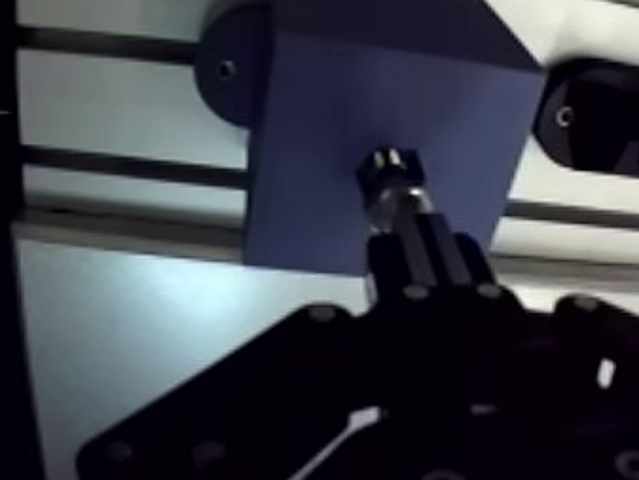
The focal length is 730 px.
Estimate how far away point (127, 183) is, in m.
0.28
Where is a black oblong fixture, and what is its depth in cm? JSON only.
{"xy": [632, 122], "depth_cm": 24.4}
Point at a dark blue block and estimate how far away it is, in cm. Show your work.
Position in the image: (402, 73)
Endpoints: (260, 114), (521, 149)
Apparent size = √((521 − 260)² + (149 − 114)²) = 263 px
True size ≈ 7.4 cm
Distance = focal length × true size / apparent size = 730 × 7.4 / 263 = 20.5 cm
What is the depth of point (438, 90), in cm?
19.0
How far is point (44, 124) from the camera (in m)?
0.27
